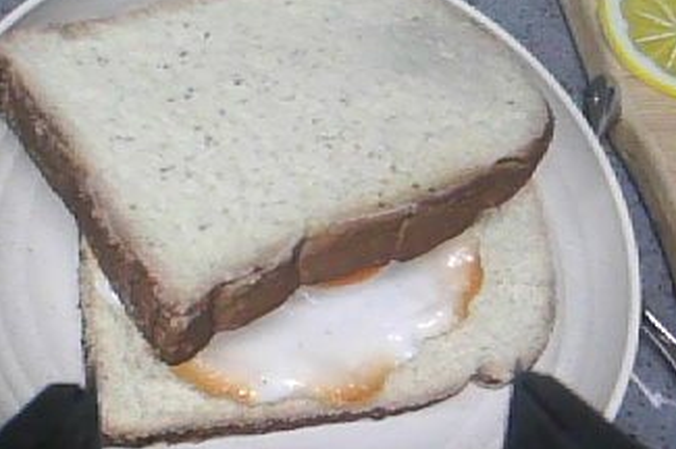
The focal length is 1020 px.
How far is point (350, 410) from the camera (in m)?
0.264
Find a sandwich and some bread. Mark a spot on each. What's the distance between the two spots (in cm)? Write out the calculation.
Sandwich: pixel (292, 159), depth: about 26.1 cm
Bread: pixel (246, 142), depth: about 26.2 cm
Offset in the image plane: about 1.3 cm
Depth offset = 26.2 - 26.1 = 0.1 cm
Total distance = sqrt(offset in the image plane^2 + depth offset^2) = sqrt(1.3^2 + 0.1^2) = 1.3 cm
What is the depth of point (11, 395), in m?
0.252
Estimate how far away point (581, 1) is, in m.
0.362
